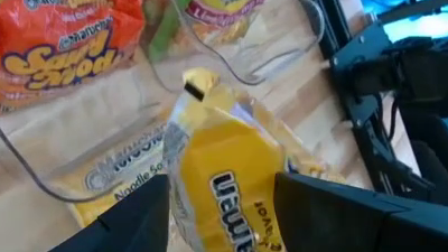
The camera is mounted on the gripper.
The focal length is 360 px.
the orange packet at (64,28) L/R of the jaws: left
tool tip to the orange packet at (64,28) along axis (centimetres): 13.1
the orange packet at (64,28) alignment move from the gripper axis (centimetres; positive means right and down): (-8.6, -3.7)
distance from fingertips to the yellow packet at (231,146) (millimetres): 14
